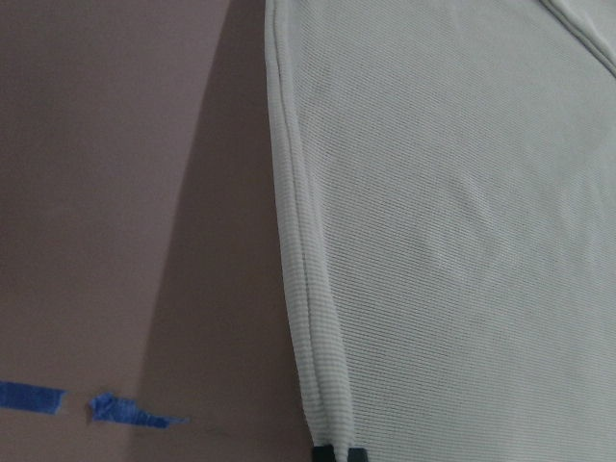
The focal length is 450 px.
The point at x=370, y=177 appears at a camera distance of 25.8 cm.
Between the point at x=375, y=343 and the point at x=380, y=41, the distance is 18.0 cm.
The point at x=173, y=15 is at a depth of 22.3 cm.
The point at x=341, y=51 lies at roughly 26.1 cm from the camera.
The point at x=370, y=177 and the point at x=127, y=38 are 14.3 cm apart.
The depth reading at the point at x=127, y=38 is 21.2 cm.
